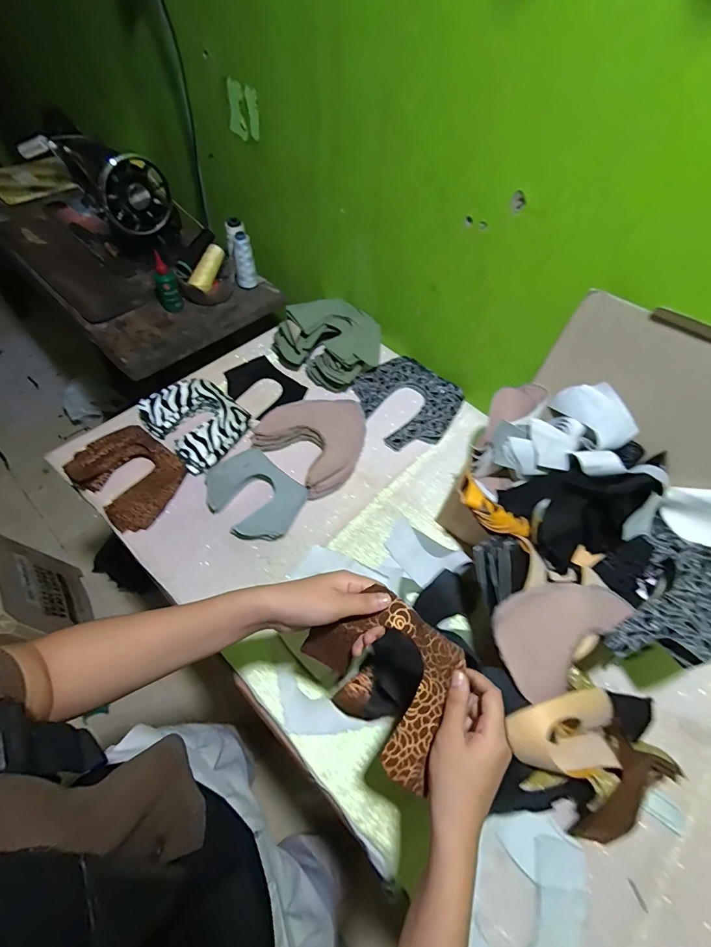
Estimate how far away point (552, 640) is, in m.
0.433
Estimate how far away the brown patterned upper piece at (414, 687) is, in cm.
38.1
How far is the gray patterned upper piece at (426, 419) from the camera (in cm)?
76.6
